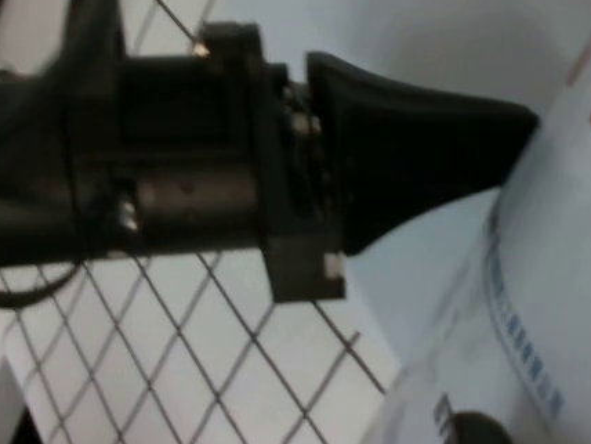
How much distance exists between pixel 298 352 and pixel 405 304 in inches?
2.31

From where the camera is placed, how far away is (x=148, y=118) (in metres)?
0.236

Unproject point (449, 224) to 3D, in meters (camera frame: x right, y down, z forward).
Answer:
(0.055, 0.001, 0.299)

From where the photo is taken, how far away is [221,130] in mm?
237

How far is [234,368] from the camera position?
1.226 ft

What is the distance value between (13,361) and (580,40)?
38.8 centimetres

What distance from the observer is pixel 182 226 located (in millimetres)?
239

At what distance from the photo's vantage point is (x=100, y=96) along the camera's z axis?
23.6 centimetres

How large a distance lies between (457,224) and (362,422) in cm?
8.5

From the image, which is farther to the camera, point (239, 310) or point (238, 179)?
point (239, 310)

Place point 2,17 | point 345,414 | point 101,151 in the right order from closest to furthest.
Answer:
point 101,151 → point 345,414 → point 2,17

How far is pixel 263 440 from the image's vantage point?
35.6 centimetres

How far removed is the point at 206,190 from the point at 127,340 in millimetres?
219

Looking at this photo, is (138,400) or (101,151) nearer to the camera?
(101,151)

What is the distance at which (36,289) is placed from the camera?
274 millimetres

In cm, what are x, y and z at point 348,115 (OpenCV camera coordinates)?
(1.5, -3.0, 23.4)

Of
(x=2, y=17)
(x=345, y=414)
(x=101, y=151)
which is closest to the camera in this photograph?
(x=101, y=151)

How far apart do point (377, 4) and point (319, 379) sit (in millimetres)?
152

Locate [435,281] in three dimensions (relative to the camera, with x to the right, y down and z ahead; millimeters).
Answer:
(51, 22, 301)

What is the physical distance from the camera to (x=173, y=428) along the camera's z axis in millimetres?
401

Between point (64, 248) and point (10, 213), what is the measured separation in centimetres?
1.7

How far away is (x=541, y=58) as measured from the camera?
0.282 m

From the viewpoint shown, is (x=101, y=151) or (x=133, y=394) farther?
(x=133, y=394)
